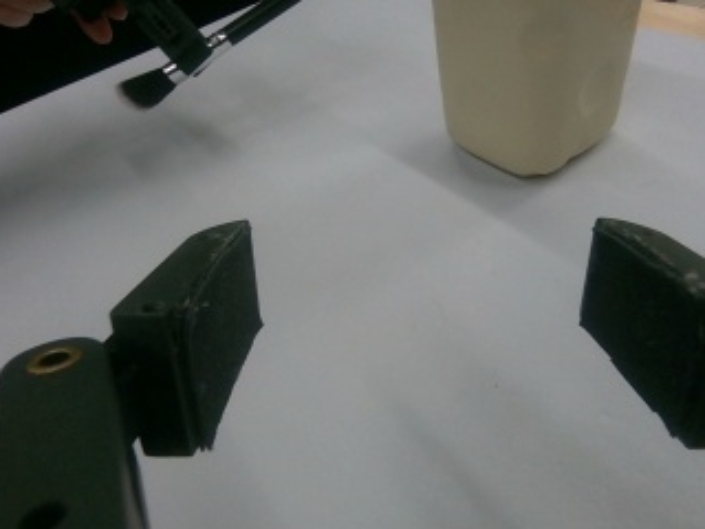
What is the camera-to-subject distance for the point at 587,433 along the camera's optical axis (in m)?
0.17

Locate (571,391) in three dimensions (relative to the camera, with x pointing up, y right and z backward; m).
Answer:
(-0.048, 0.084, -0.176)

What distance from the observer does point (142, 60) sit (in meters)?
0.52

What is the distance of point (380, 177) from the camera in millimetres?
296

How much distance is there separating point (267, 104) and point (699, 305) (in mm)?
372

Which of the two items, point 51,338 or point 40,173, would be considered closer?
point 51,338

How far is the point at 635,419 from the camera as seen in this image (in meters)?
0.16

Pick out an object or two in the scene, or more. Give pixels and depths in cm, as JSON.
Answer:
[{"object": "cup", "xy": [532, 76], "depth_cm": 21.7}]

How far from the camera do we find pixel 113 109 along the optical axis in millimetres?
451

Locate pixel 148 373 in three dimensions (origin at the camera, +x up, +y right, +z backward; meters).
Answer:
(-0.016, -0.030, -0.073)

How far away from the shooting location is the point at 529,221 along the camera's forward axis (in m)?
0.24

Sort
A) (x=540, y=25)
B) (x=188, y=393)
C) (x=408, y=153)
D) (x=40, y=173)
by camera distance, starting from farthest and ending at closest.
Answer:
1. (x=40, y=173)
2. (x=408, y=153)
3. (x=540, y=25)
4. (x=188, y=393)

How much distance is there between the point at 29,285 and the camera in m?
0.30

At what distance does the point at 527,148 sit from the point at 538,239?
0.05 meters

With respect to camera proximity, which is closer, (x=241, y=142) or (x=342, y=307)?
(x=342, y=307)

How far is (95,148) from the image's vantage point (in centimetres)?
40.5

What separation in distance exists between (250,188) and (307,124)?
76 mm

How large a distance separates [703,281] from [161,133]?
0.40 m
